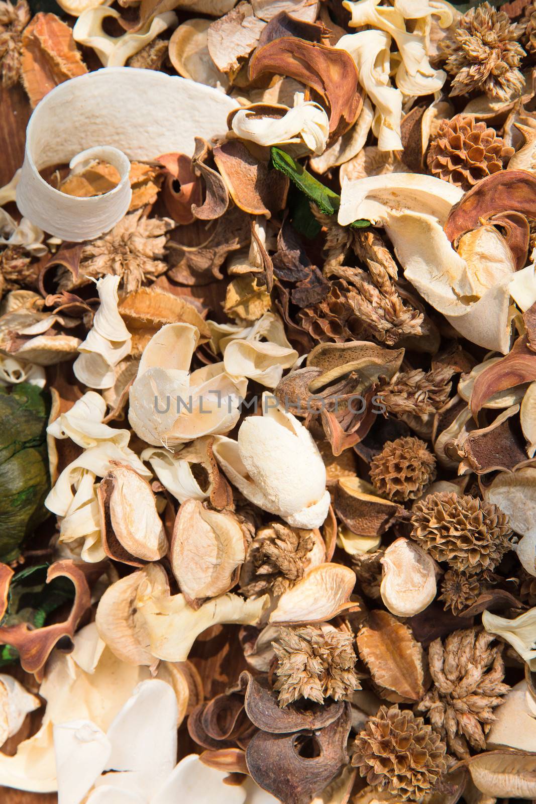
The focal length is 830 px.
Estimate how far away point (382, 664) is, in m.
0.25
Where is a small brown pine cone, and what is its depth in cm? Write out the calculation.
Pixel: (461, 531)
Opposite edges: (412, 512), (508, 550)
Size in the image = sqrt((508 - 412)^2 + (550 - 512)^2) = 103 px
Real size ≈ 3.0 cm
Depth = focal length * real size / size in the image = 830 * 3.0 / 103 = 24.2 cm
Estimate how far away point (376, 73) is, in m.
0.26
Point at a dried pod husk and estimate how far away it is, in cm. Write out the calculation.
Pixel: (206, 550)
Opposite edges: (198, 607), (202, 502)
Size in the image = sqrt((202 - 198)^2 + (607 - 502)^2) = 105 px
Real size ≈ 3.2 cm
Depth = focal length * real size / size in the image = 830 * 3.2 / 105 = 25.3 cm
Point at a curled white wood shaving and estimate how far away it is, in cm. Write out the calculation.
Pixel: (110, 137)
Opposite edges: (17, 202), (203, 84)
Size in the image = sqrt((203 - 17)^2 + (202 - 84)^2) = 220 px
Real size ≈ 7.2 cm
Depth = focal length * real size / size in the image = 830 * 7.2 / 220 = 27.2 cm
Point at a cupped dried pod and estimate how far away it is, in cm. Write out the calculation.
Pixel: (277, 467)
Opposite edges: (242, 422), (321, 522)
Size in the image = sqrt((321 - 242)^2 + (522 - 422)^2) = 127 px
Real size ≈ 3.8 cm
Depth = focal length * real size / size in the image = 830 * 3.8 / 127 = 24.8 cm
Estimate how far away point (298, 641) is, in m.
0.24
